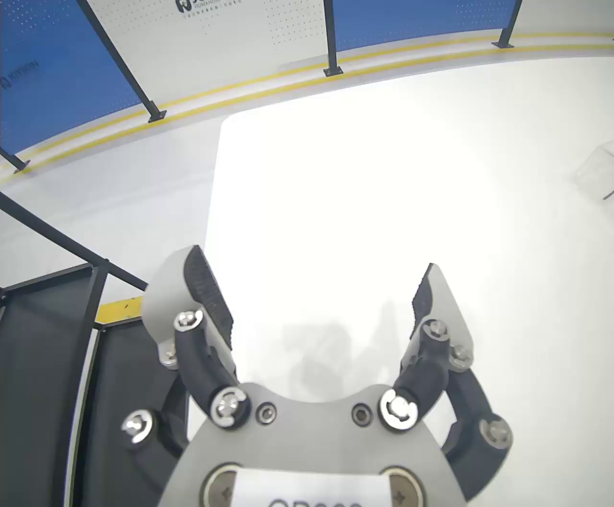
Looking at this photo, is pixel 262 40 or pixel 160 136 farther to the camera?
pixel 160 136

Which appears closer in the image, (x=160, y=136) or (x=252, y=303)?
(x=252, y=303)

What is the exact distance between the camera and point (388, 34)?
1585mm

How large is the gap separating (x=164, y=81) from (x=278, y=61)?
87.5 centimetres

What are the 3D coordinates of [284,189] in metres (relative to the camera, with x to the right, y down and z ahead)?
(-0.032, -0.073, 0.262)

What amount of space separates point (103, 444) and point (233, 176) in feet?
2.919

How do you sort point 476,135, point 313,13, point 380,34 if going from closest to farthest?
point 476,135
point 313,13
point 380,34

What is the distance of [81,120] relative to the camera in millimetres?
1698

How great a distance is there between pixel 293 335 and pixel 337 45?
2.158 meters

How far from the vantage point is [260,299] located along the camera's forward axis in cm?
19.2

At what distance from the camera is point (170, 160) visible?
1.493 metres

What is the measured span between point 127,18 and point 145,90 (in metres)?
0.484

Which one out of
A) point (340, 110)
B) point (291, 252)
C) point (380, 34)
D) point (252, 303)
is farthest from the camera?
point (380, 34)

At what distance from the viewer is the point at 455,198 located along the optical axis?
0.228 metres

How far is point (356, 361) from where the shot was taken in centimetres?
16.0

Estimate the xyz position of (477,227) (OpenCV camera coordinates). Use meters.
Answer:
(0.151, -0.024, 0.207)

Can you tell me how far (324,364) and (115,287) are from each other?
1.342 m

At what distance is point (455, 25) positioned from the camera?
5.091 ft

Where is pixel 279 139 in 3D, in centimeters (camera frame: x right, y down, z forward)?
(-4.7, -16.1, 32.0)

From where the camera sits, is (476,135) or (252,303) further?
(476,135)

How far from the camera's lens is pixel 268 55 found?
1.600 metres

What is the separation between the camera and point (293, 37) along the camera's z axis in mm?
1521

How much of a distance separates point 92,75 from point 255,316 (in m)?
2.331
